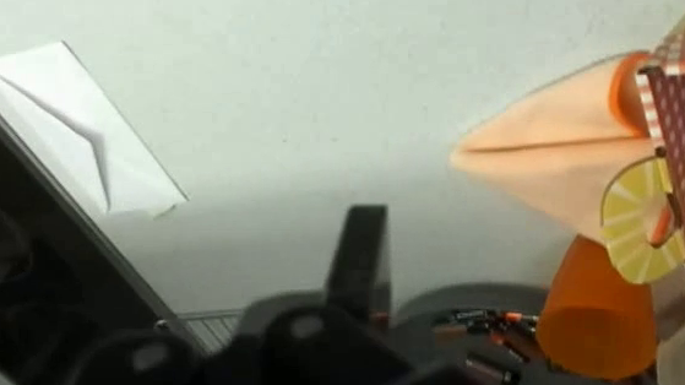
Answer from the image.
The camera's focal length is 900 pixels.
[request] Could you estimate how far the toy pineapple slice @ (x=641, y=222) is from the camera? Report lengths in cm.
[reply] 45.2 cm
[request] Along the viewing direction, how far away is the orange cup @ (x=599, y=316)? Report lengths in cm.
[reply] 57.7 cm
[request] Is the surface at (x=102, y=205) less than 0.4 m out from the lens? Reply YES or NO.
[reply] NO
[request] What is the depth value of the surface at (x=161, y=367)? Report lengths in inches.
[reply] 4.4 in
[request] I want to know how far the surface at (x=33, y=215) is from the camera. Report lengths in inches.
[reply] 33.6 in
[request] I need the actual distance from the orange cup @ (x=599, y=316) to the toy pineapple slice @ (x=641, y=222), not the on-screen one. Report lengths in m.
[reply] 0.141 m
